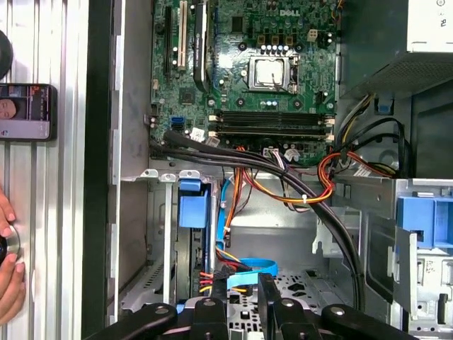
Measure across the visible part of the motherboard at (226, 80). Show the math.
True size ≈ 24.5 cm
Edges: (151, 78), (334, 83)
Size in the image = √((334 - 151)² + (83 - 78)²) = 183 px
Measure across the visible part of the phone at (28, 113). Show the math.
True size ≈ 7.7 cm
Edges: (28, 84), (28, 140)
Size in the image = 140 - 84 = 56 px
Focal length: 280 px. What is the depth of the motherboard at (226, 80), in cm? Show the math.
Distance from the camera = focal length · true size / size in the image = 280 · 24.5 / 183 = 37.5 cm
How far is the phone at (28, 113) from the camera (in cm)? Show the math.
Distance from the camera = focal length · true size / size in the image = 280 · 7.7 / 56 = 38.5 cm
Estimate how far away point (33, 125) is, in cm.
38.4
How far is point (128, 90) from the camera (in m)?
0.301
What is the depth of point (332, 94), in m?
0.370
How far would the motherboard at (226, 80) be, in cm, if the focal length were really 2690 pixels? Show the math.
Distance from the camera = focal length · true size / size in the image = 2690 · 24.5 / 183 = 360.1 cm
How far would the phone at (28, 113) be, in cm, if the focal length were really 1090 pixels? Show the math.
Distance from the camera = focal length · true size / size in the image = 1090 · 7.7 / 56 = 149.9 cm
